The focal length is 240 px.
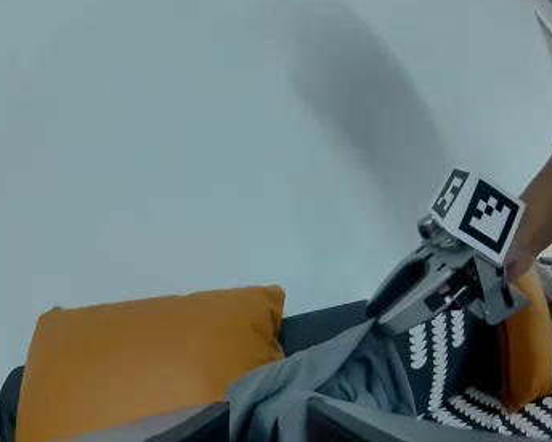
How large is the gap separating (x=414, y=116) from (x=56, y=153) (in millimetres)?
783

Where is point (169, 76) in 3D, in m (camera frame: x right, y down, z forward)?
(-0.199, -0.287, 0.433)

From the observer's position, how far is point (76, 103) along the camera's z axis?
15.12 inches

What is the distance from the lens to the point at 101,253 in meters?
0.378

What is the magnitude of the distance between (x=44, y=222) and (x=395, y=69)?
0.846 metres

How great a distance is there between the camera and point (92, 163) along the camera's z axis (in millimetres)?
387

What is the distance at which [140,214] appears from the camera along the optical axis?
0.402 meters

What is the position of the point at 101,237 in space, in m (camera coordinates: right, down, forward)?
(-0.312, 0.016, 0.381)

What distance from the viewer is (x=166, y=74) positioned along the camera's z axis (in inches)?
16.99

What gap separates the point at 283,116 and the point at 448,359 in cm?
61.3

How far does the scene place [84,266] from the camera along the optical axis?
1.203 feet

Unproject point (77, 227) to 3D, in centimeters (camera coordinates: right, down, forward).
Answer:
(-35.9, -0.5, 37.1)

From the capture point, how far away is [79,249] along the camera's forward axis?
368 mm

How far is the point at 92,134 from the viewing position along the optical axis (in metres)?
0.390

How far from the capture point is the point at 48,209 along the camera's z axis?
35.8 cm

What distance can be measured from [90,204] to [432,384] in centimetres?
78.2
